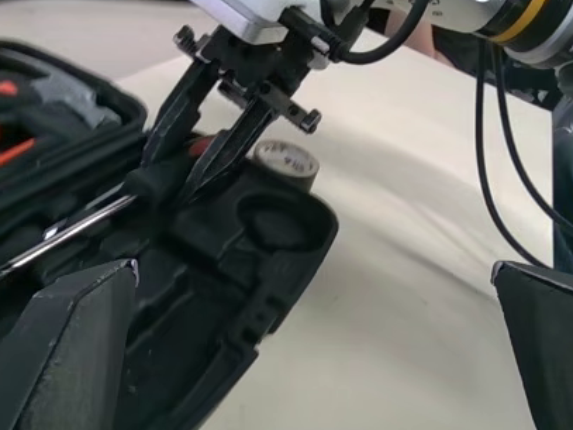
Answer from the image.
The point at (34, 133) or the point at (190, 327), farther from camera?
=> The point at (34, 133), by depth.
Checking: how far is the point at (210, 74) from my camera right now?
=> Maybe 29.4 cm.
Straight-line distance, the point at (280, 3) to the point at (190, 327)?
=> approx 14.8 cm
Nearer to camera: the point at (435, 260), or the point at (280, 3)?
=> That would be the point at (280, 3).
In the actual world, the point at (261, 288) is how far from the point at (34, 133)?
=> About 15.5 cm.
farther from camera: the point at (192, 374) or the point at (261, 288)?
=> The point at (261, 288) is further.
